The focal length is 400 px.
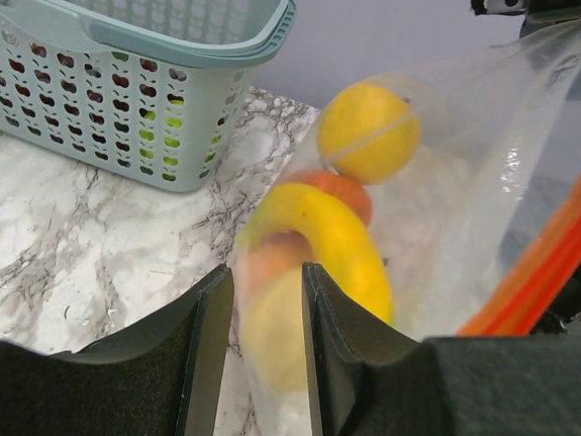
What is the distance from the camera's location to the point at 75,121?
34.4 cm

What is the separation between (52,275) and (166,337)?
28.7 cm

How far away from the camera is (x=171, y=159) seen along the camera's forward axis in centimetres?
36.2

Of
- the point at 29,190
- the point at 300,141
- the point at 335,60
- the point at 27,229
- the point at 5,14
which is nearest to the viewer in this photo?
the point at 5,14

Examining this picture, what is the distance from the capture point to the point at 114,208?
1.221ft

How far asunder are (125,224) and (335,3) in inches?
15.76

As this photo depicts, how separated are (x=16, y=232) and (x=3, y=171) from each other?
0.075 meters

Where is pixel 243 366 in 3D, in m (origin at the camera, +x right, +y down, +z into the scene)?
(-0.038, 0.118, 0.311)

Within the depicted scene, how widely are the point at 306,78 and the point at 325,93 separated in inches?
1.51

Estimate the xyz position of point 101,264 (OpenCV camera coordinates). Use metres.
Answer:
(-0.160, 0.039, 0.331)

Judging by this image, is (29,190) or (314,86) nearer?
(29,190)

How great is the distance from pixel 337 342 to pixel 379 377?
1.29 inches

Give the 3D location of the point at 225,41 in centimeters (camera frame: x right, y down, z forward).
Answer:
(-7.2, -19.6, 44.2)

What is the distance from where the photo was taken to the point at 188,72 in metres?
0.289

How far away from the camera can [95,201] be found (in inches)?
14.58

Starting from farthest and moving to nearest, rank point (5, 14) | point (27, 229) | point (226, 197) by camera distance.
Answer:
point (226, 197)
point (27, 229)
point (5, 14)

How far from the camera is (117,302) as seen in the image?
1.027 ft

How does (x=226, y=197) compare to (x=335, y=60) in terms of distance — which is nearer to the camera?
(x=226, y=197)

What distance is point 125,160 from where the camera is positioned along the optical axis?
14.61 inches

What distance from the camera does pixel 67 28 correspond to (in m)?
0.270

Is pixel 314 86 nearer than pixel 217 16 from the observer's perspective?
No

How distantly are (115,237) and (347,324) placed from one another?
31.5 cm

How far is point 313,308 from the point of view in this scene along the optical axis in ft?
0.341
